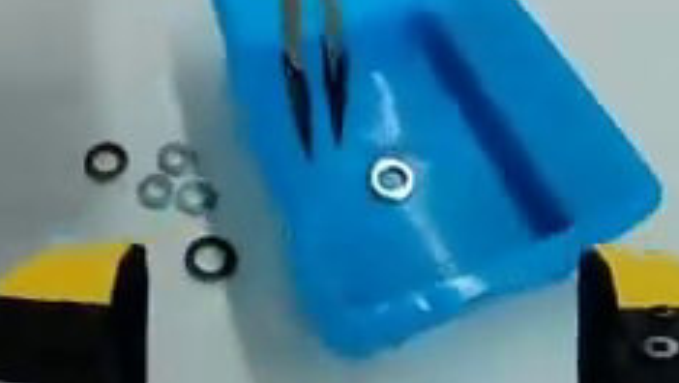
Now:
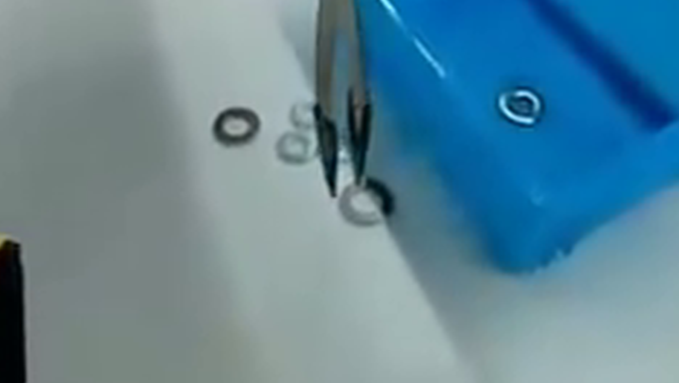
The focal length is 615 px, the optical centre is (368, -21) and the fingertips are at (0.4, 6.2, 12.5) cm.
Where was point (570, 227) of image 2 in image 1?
[410, 325]
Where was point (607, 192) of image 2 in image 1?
[461, 296]
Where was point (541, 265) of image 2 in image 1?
[372, 356]
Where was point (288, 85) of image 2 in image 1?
[163, 125]
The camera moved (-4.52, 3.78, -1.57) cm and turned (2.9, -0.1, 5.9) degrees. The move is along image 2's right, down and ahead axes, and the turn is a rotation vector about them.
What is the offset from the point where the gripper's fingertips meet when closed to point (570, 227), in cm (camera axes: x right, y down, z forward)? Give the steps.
Match in image 1: (410, 325)
Lens distortion: too large to triangulate
Estimated depth ~ 17.0 cm
Right of the camera ~ 6.2 cm
Down from the camera ~ 7.6 cm
From the fingertips = (right, down, depth) - fingertips = (6.2, 7.6, 17.0) - (0.4, 6.2, 12.5) = (5.8, 1.4, 4.5) cm
Between the fingers? no
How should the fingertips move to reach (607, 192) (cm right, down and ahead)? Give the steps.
Match in image 1: (461, 296)
Lens distortion: too large to triangulate
Estimated depth ~ 16.1 cm
Right of the camera ~ 7.0 cm
Down from the camera ~ 6.2 cm
From the fingertips = (right, down, depth) - fingertips = (7.0, 6.2, 16.1) - (0.4, 6.2, 12.5) = (6.6, 0.0, 3.6) cm
Between the fingers? no
